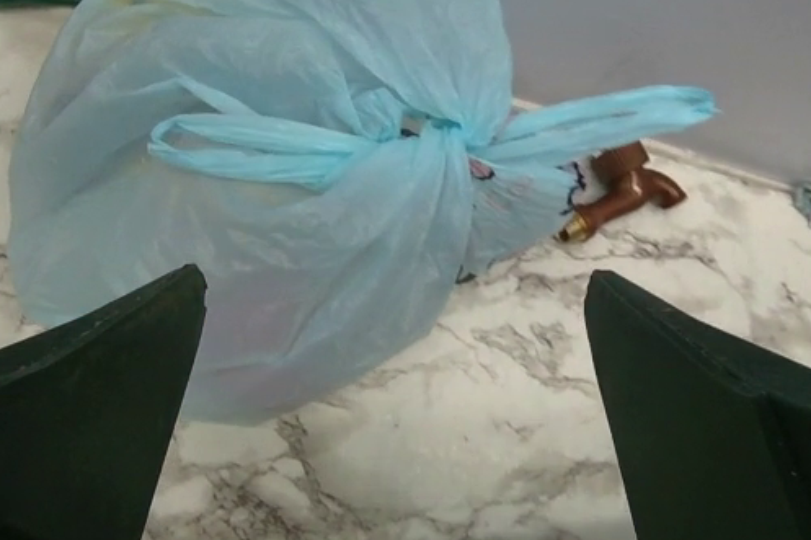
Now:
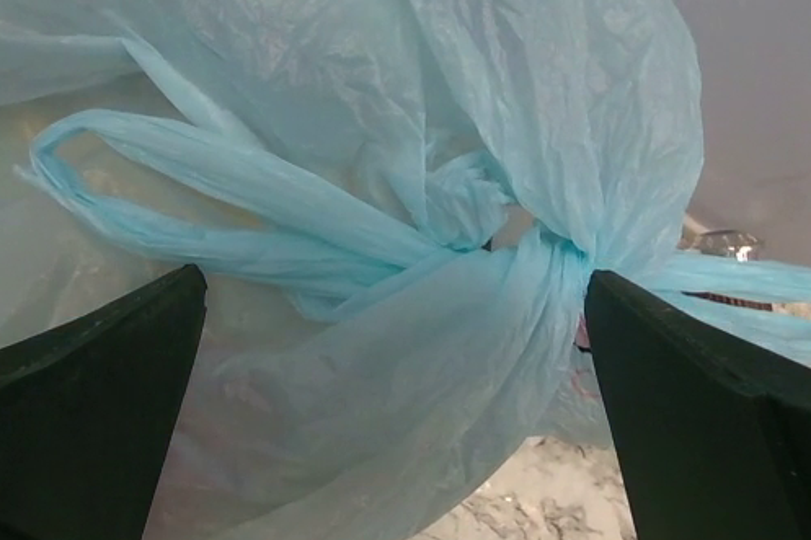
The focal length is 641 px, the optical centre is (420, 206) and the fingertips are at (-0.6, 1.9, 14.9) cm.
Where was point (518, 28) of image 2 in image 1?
[373, 13]
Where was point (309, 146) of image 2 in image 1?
[287, 106]
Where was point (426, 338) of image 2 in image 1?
[377, 183]
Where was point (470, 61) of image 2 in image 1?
[354, 36]
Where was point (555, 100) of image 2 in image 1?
[405, 43]
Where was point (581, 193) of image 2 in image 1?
[440, 88]
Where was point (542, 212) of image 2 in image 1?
[423, 106]
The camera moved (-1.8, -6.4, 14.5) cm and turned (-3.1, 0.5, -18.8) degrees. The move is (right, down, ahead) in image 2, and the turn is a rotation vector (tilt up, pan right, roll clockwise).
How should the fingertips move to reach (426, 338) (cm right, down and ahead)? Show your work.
Match in image 1: (377, 183)
Lens distortion: small
With the camera's turn undone = (377, 183) rotated by (3.1, -0.5, 18.8) degrees = (387, 135)
Disparity in y = 135 - 338 = -203 px
Pixels from centre = 135 - 206 = -71 px
Depth = (focal length · move down - pixels from centre · move ahead) / disparity = (641 · (-6.4) - (-71) · 14.5) / (-203) = (-4102.4 - (-1029.5)) / (-203) = -3072.9 / (-203) = 15.1 cm
Right of the camera = (x - centre x) · depth / focal length = (426 - 420) · 15.1 / 641 = 0.1 cm
Down from the camera = (y - centre y) · depth / focal length = (338 - 206) · 15.1 / 641 = 3.1 cm
Offset = (right, down, depth) - fingertips = (0.1, 3.1, 15.1) - (-0.6, 1.9, 14.9) = (0.7, 1.2, 0.2) cm
Would closing now pinch that exact spot? yes
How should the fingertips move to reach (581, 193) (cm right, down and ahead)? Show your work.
Match in image 1: (440, 88)
Lens distortion: small
With the camera's turn undone = (440, 88) rotated by (3.1, -0.5, 18.8) degrees = (478, 64)
Disparity in y = 64 - 193 = -129 px
Pixels from centre = 64 - 206 = -142 px
Depth = (focal length · move down - pixels from centre · move ahead) / disparity = (641 · (-6.4) - (-142) · 14.5) / (-129) = (-4102.4 - (-2059)) / (-129) = -2043.4 / (-129) = 15.8 cm
Right of the camera = (x - centre x) · depth / focal length = (581 - 420) · 15.8 / 641 = 4.0 cm
Down from the camera = (y - centre y) · depth / focal length = (193 - 206) · 15.8 / 641 = -0.3 cm
Offset = (right, down, depth) - fingertips = (4.0, -0.3, 15.8) - (-0.6, 1.9, 14.9) = (4.6, -2.2, 0.9) cm
Would closing now pinch that exact spot? no
